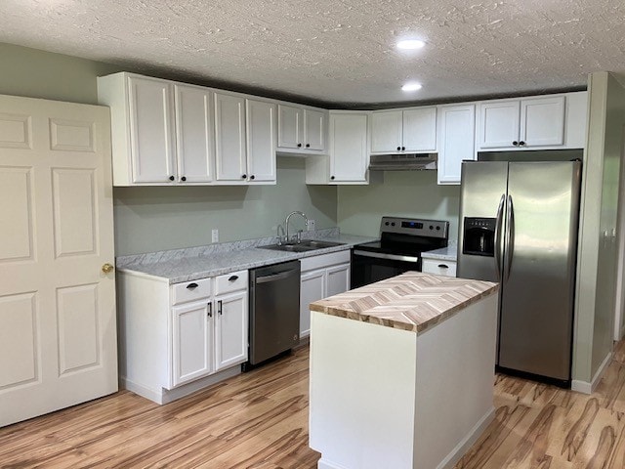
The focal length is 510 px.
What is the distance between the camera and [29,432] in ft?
10.0

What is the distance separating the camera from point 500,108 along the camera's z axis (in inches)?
169

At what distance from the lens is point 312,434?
2662 mm

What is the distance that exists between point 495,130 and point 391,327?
2698mm

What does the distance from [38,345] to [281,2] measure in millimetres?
2519

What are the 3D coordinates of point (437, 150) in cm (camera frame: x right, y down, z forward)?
(116, -77, 471)

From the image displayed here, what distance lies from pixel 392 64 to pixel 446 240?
2.20 metres

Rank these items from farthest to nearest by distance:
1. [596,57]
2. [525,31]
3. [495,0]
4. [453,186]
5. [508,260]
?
1. [453,186]
2. [508,260]
3. [596,57]
4. [525,31]
5. [495,0]

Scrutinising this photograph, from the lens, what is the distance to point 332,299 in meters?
2.67

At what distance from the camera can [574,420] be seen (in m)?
3.28

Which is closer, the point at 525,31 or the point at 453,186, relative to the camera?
the point at 525,31

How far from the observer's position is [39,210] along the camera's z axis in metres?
3.15

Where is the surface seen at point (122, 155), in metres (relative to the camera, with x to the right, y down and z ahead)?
(-1.27, -0.52, 3.41)

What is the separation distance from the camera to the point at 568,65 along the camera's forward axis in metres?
3.37

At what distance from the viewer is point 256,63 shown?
3424 millimetres

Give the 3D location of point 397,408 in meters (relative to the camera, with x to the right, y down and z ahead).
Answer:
(0.39, 0.80, 2.33)

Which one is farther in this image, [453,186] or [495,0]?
[453,186]

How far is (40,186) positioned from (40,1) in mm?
1244

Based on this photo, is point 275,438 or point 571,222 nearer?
point 275,438

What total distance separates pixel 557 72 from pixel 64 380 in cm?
393

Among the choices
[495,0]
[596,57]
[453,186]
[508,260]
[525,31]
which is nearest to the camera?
[495,0]

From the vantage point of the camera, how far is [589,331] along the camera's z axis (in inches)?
146

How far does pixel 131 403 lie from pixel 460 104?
3.60m
